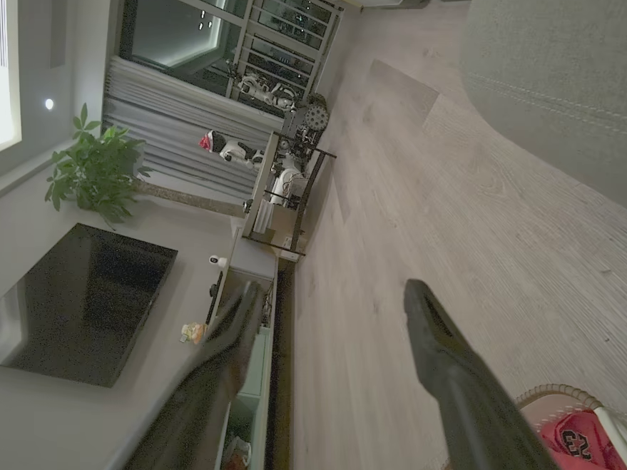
Q1. depth of the spot at pixel 369,187 relative to the spot at pixel 426,419, how much more
Measure in feet. Tell me briefly.
A1. Around 2.7 feet, I think.

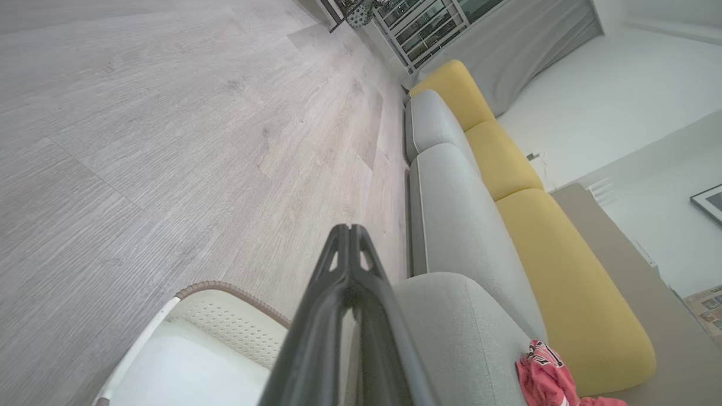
Q2. depth of the spot at pixel 425,281 relative to the spot at pixel 34,118, how much more
Measure in feet. Tell me briefly.
A2. Around 1.0 feet, I think.

